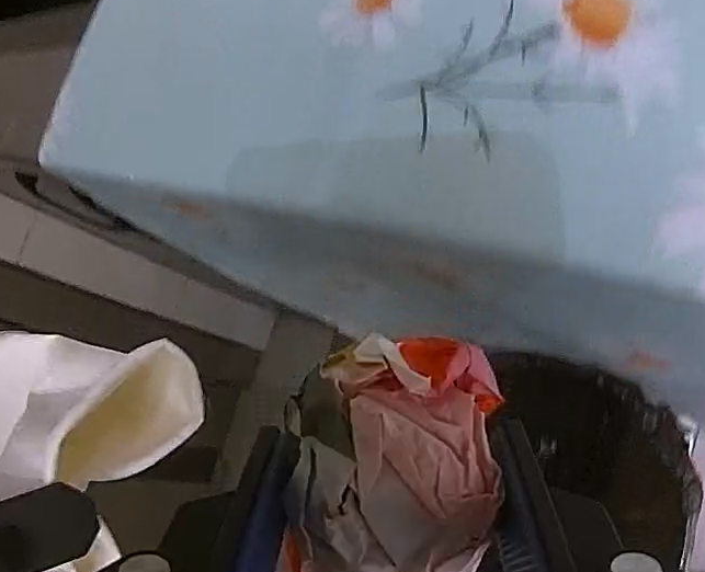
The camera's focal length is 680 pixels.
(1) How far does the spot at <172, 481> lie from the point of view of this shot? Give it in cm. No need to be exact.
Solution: It's about 115 centimeters away.
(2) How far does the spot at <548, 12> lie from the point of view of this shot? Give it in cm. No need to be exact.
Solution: It's about 18 centimeters away.
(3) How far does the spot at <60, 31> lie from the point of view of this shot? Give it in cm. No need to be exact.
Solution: It's about 32 centimeters away.
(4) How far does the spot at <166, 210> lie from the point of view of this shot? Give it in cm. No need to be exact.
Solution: It's about 28 centimeters away.
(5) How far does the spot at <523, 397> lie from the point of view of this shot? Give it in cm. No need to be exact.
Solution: It's about 51 centimeters away.
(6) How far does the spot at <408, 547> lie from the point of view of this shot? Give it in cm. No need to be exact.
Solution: It's about 10 centimeters away.
